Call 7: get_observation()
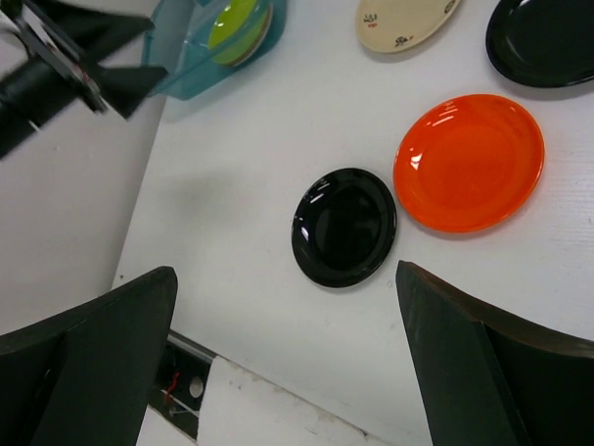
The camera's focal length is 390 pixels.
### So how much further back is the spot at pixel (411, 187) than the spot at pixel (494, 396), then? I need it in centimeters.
36cm.

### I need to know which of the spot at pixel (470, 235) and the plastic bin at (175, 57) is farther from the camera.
The plastic bin at (175, 57).

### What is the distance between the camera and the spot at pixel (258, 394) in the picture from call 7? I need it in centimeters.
51cm.

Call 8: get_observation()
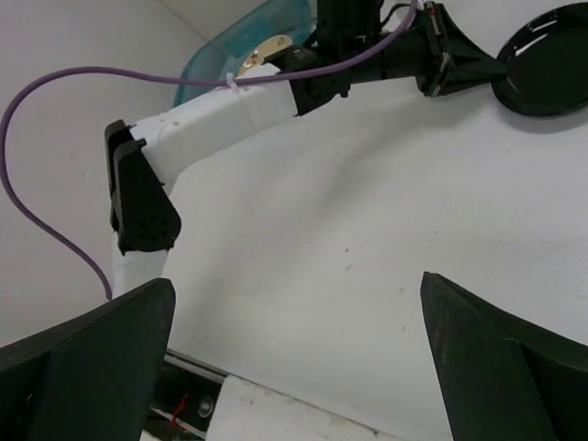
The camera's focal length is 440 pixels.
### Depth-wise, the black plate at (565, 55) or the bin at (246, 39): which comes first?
The black plate.

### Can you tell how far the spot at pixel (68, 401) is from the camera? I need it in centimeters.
9cm.

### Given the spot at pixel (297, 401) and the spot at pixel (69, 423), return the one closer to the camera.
The spot at pixel (69, 423).

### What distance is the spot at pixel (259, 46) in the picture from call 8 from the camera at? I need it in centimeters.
91cm.

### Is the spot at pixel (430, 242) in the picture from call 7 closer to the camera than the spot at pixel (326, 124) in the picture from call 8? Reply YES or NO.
YES.

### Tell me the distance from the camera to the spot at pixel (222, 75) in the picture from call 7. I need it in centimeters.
73cm.

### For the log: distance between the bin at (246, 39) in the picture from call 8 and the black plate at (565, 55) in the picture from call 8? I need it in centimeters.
67cm.

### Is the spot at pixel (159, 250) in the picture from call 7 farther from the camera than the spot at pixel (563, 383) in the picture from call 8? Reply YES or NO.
YES.

